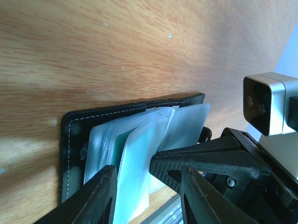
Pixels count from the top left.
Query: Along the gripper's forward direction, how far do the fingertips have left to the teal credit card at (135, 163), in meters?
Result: 0.025 meters ahead.
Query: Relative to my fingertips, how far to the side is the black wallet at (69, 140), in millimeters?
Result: 38 millimeters left, roughly.
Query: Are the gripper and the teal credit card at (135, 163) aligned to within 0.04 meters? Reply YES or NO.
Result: YES
